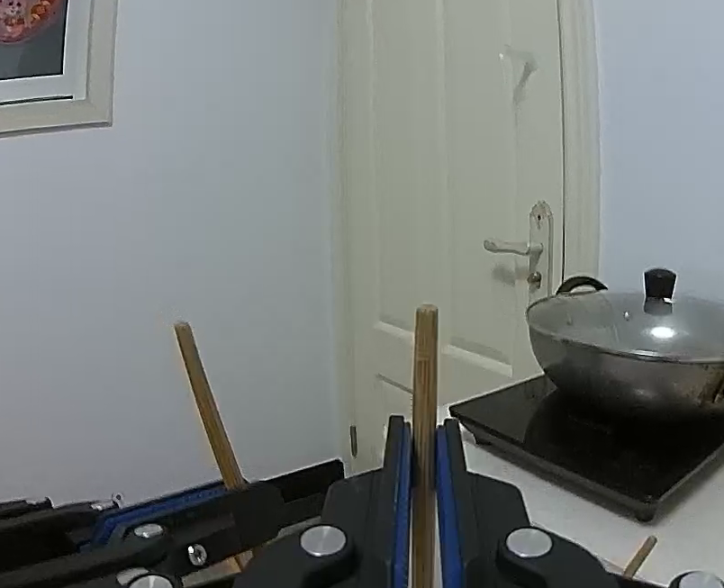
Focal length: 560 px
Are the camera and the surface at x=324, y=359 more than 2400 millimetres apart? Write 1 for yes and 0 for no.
0
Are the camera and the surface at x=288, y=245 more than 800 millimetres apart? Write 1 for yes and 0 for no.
1
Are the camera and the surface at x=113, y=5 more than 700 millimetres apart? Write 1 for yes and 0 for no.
1
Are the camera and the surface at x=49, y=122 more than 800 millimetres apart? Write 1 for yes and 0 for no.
1
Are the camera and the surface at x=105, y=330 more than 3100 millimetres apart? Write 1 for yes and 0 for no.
0
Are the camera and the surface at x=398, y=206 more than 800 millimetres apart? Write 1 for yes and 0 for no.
1
